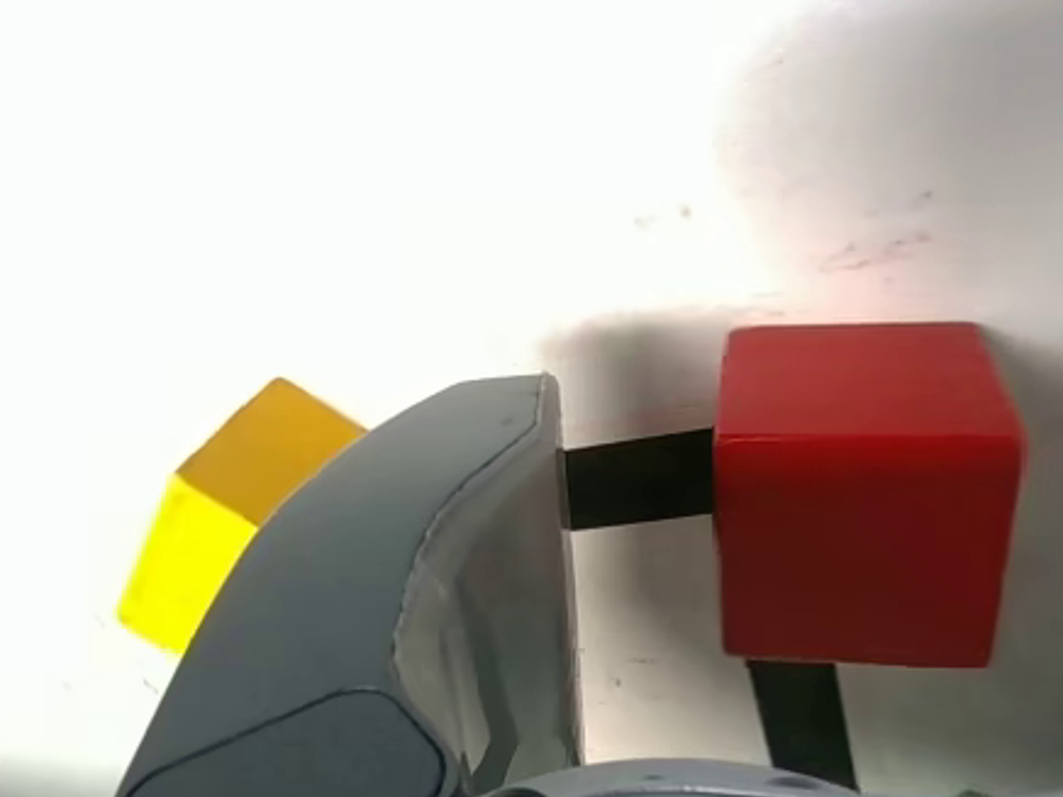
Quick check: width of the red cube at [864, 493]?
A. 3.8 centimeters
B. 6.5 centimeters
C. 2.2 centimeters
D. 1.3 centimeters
A
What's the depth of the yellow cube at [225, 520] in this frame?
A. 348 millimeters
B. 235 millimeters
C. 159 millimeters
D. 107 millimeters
C
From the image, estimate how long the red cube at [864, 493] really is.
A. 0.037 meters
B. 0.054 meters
B
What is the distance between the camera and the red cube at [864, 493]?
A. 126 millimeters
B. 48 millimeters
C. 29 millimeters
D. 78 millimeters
A
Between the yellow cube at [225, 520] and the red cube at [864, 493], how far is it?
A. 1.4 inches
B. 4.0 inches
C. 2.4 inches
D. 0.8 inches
B
